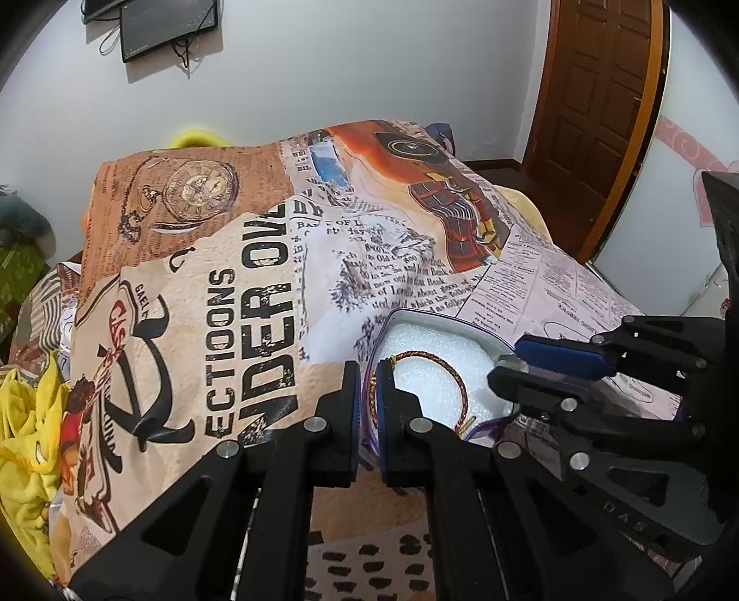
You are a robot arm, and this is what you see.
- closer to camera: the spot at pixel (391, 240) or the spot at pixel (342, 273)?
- The spot at pixel (342, 273)
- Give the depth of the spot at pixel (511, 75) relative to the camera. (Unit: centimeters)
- Around 121.6 cm
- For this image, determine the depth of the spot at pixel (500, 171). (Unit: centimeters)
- Around 175.9 cm
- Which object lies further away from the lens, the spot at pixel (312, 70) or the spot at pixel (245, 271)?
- The spot at pixel (312, 70)
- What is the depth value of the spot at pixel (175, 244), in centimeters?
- Around 30.4 cm
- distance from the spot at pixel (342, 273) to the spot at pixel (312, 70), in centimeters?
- Around 118.3 cm
